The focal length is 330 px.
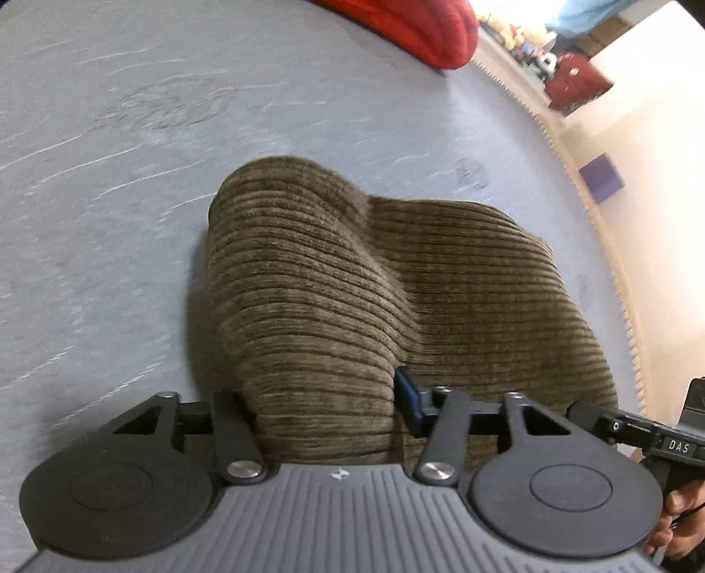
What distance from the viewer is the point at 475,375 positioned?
0.173 m

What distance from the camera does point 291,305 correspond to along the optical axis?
0.116 m

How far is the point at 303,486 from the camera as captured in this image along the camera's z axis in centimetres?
5.7

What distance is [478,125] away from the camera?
2.054 feet

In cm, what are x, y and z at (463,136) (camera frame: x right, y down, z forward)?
(21.6, -29.1, 52.9)

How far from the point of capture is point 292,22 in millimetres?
393

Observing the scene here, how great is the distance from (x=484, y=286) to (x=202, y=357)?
0.548ft

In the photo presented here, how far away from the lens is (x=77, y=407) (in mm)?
118

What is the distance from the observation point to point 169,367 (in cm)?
15.6

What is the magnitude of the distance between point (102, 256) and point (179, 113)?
145 mm

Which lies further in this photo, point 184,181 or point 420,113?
point 420,113

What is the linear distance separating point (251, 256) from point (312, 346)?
0.138ft

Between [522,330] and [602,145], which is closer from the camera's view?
[522,330]

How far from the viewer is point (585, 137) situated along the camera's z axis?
1.366 m

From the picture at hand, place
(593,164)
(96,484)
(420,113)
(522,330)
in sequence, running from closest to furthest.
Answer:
(96,484), (522,330), (420,113), (593,164)

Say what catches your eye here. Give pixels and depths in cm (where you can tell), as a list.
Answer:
- red blanket [414,31]: 54.7 cm
- brown corduroy pants [396,282]
- grey quilted mattress [110,198]: 16.5 cm

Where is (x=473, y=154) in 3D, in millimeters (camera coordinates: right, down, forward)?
(228, -252, 519)

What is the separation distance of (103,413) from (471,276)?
0.218 meters
